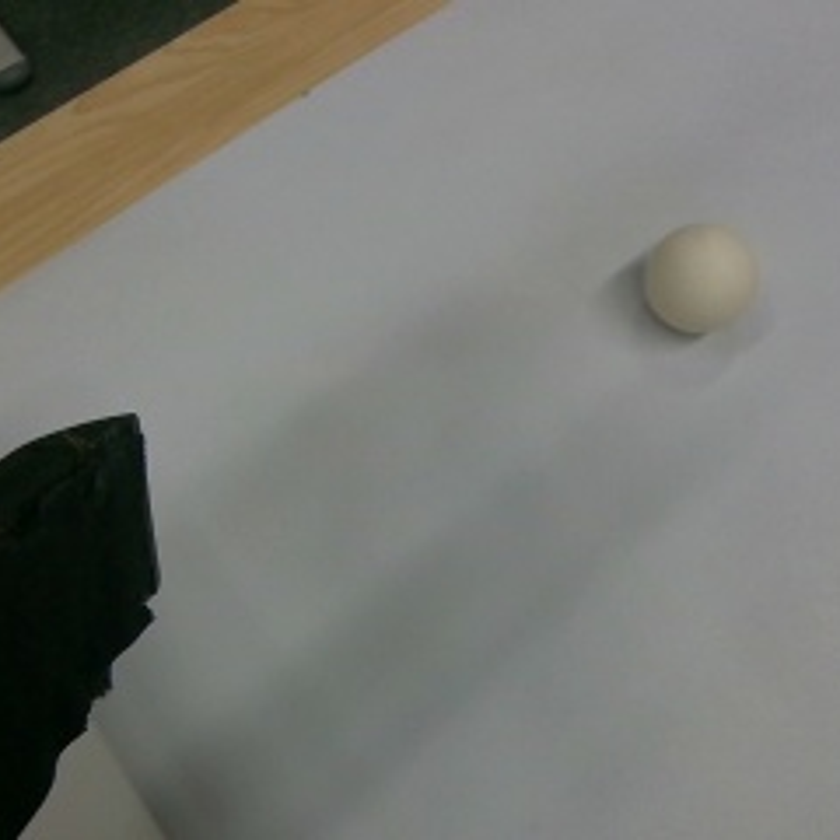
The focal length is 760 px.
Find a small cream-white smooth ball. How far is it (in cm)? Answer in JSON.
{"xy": [698, 260], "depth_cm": 26.5}
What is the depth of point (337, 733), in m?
0.243
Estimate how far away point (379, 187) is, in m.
0.327
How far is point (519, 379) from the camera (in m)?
0.290
